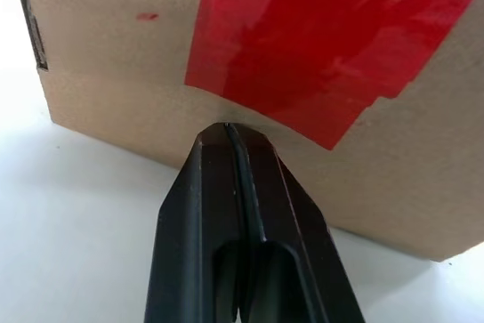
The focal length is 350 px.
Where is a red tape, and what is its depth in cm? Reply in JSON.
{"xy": [336, 14], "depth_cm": 6.7}
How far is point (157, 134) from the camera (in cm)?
10.7
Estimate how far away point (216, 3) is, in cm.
7.1
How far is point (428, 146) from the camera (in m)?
0.08
